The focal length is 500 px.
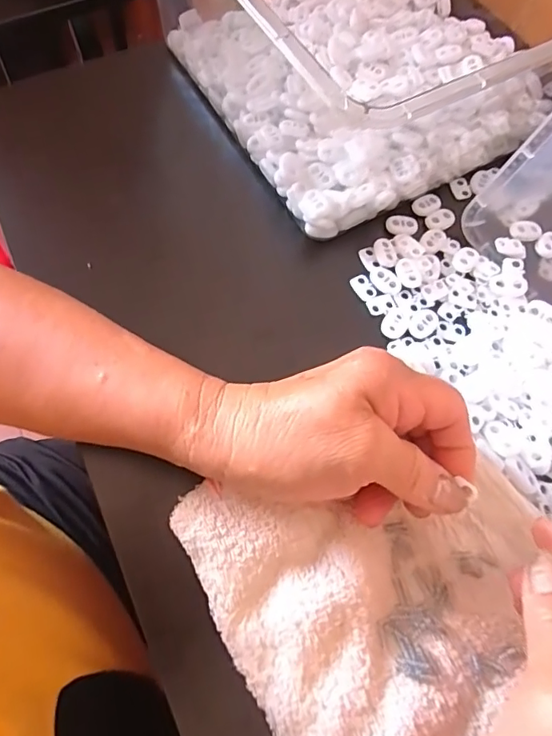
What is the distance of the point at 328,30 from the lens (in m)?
0.384

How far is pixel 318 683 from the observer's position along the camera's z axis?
25.4 centimetres

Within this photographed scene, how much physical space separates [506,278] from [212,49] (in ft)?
0.967

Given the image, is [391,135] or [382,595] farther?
[391,135]

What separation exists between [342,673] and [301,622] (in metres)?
0.027

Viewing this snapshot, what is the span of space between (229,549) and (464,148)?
0.312 meters

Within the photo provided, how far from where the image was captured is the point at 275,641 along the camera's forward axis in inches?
10.09

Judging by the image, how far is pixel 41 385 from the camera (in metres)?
0.239

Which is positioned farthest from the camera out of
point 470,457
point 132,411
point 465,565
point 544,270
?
point 544,270

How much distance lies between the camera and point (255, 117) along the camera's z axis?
349 millimetres

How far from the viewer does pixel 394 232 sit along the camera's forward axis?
36.1 cm

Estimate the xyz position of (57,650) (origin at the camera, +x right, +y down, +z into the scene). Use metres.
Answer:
(-0.110, 0.136, 0.264)

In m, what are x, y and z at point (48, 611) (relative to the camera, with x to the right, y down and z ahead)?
(-0.120, 0.123, 0.273)

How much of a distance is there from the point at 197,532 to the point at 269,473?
0.217 ft

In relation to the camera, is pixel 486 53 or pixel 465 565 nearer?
pixel 465 565

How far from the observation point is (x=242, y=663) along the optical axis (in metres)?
0.258

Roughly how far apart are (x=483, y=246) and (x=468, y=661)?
24.5 centimetres

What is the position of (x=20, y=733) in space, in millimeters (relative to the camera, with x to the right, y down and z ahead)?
(-104, 143, 218)

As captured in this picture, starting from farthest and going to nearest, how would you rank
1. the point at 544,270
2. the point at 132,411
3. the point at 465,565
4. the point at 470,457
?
the point at 544,270 > the point at 465,565 > the point at 470,457 > the point at 132,411

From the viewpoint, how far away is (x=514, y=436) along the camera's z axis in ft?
1.023

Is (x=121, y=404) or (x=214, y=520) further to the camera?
(x=214, y=520)

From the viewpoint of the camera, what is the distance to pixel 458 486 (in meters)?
0.256

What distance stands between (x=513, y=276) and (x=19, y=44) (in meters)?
0.490
